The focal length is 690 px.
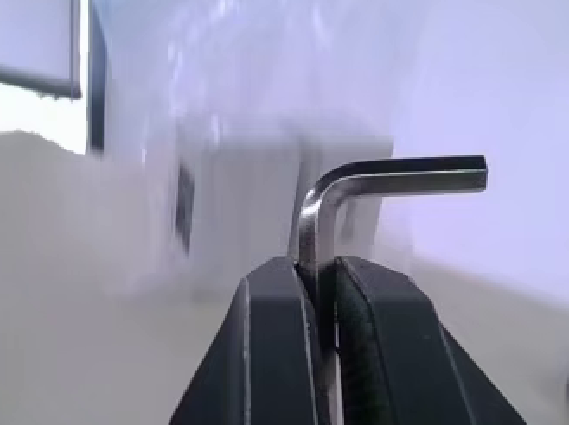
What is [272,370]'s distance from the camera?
0.221 feet

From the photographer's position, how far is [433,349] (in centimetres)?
7.0

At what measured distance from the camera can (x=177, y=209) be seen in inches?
19.05

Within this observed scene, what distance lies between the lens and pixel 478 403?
0.066 meters

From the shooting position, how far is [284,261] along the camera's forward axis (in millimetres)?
95

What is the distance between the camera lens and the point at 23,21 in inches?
38.45

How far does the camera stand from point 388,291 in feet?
0.264

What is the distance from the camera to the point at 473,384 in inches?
2.67

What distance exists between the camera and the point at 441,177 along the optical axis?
4.08 inches
